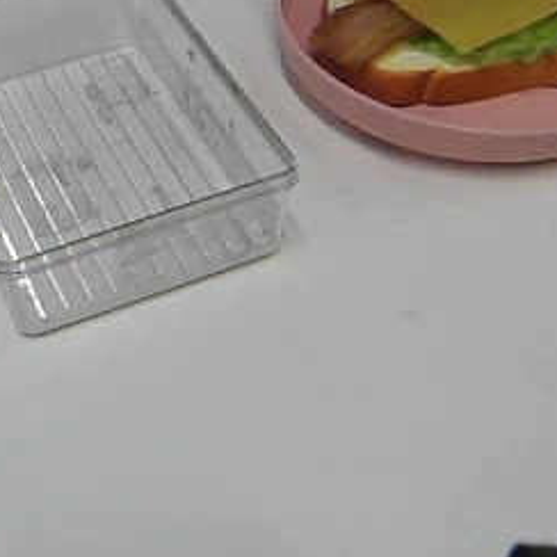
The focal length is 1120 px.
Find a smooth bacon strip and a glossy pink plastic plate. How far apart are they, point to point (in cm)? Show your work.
Smooth bacon strip: at (364, 28), depth ≈ 55.3 cm
Glossy pink plastic plate: at (526, 126), depth ≈ 53.8 cm
Gap in the image plane ≈ 9.0 cm
Depth gap = 55.3 − 53.8 = 1.5 cm
Distance = √(gap in the image plane² + depth gap²) = √(9.0² + 1.5²) = 9.1 cm
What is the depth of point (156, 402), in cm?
44.7
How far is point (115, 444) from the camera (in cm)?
43.5
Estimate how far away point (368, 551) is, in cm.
40.0
